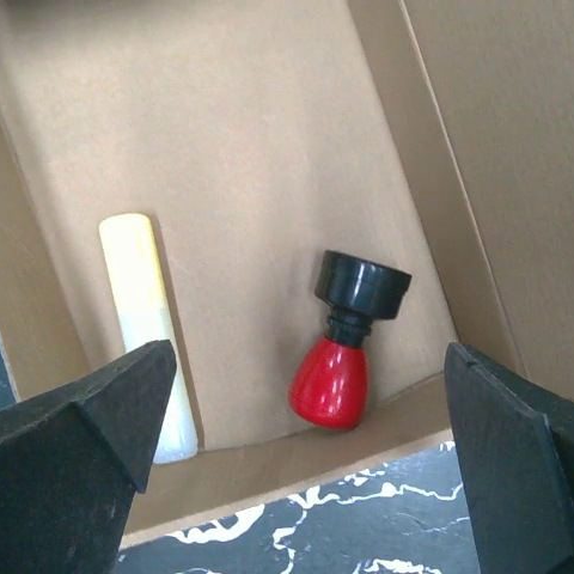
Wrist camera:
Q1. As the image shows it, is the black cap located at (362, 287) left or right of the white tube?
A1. right

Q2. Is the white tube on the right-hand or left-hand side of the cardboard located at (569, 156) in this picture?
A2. left

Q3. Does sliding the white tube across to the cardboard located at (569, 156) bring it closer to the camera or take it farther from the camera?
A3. closer

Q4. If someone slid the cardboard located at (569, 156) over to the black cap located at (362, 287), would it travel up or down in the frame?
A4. down

